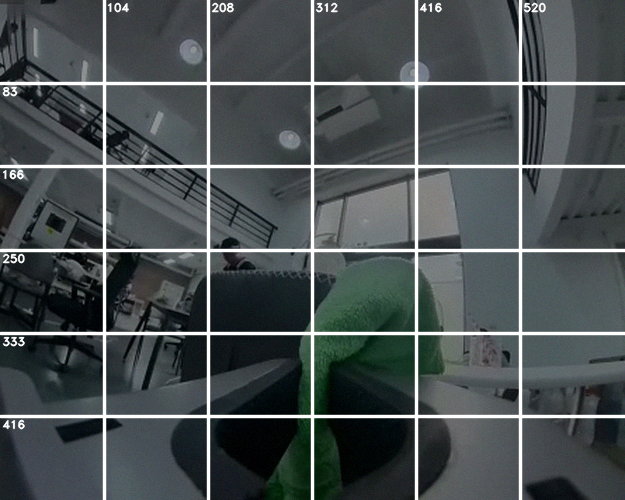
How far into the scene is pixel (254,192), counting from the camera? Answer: 6.07 meters
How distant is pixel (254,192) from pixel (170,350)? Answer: 4.63 meters
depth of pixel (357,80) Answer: 3.52 meters
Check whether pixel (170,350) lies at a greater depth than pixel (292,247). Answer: no
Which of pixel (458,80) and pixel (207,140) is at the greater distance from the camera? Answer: pixel (207,140)
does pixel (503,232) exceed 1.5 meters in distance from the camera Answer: yes
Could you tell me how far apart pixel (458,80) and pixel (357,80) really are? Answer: 1.97 meters
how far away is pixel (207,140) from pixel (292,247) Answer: 3.76 meters
